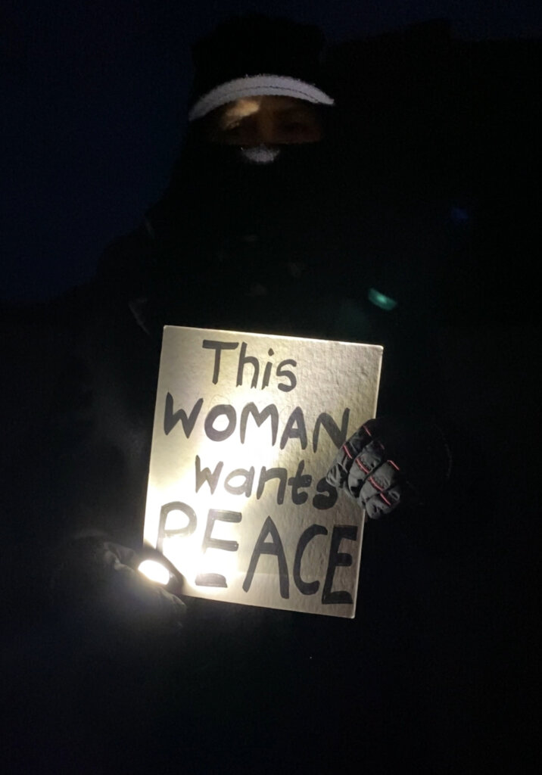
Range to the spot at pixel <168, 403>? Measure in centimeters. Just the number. 105.0
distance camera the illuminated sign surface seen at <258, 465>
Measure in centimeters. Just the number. 103.6
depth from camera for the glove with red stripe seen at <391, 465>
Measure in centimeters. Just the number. 95.3
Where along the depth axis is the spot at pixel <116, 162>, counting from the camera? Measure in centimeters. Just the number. 101.7
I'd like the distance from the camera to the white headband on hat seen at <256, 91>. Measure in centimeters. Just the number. 97.6
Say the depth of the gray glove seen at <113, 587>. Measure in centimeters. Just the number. 104.6
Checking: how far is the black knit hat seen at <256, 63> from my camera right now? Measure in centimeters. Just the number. 96.9
